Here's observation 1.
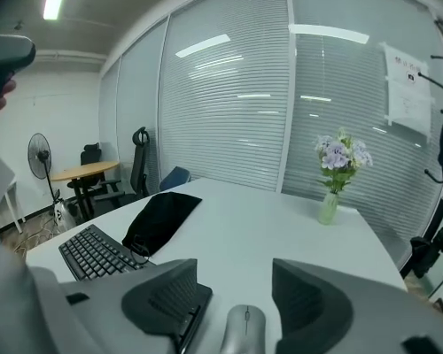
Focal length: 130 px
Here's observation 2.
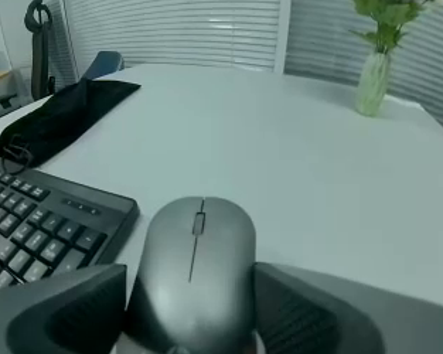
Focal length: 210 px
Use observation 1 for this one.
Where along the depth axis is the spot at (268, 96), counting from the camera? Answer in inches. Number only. 25.6
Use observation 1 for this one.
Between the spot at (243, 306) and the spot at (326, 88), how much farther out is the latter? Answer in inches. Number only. 13.5
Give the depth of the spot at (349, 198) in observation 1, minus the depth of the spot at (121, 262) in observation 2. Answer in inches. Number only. 15.1
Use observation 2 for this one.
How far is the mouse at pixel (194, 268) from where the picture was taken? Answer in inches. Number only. 3.4
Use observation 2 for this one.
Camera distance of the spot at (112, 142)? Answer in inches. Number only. 10.5
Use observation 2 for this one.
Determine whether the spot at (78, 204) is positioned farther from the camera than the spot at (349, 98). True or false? false
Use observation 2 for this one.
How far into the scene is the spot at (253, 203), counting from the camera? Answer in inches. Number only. 7.7
